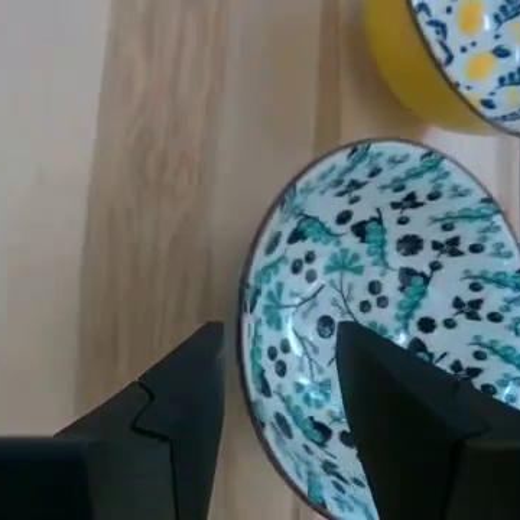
> how much do i slide the jaws over and up or down so they're lined up on the patterned bowl at x=487, y=62
(Unit: inches)
4.4 right, 2.8 up
> What's the remaining forward stroke to the patterned bowl at x=487, y=62, in inches? Leave out the unit.
6.1
